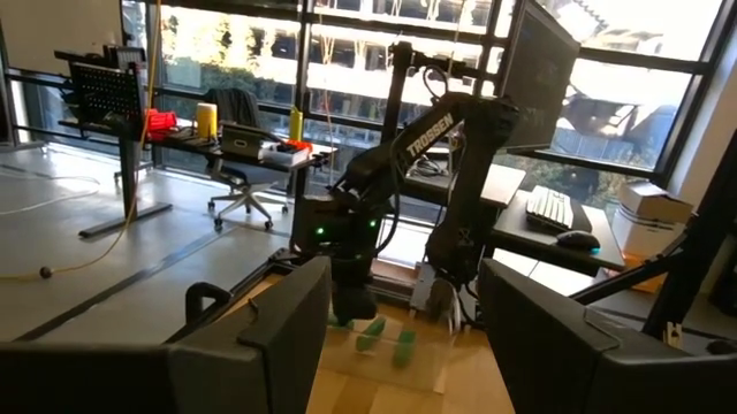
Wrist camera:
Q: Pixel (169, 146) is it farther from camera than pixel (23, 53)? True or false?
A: False.
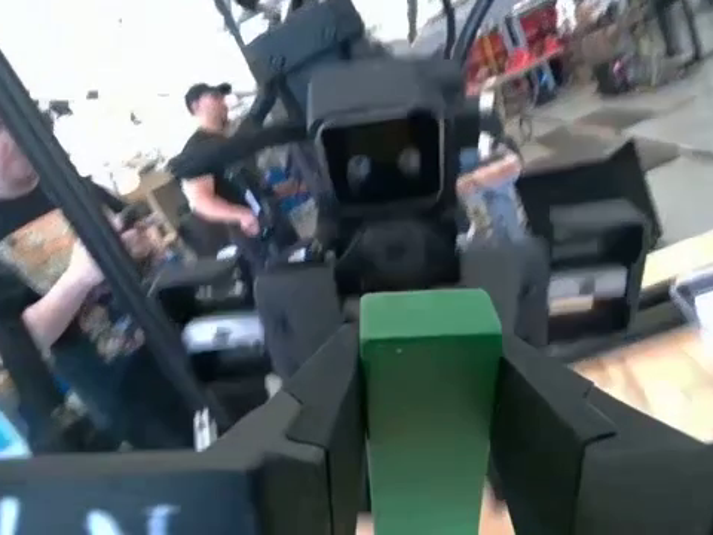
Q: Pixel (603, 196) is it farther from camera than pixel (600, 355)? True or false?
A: True.
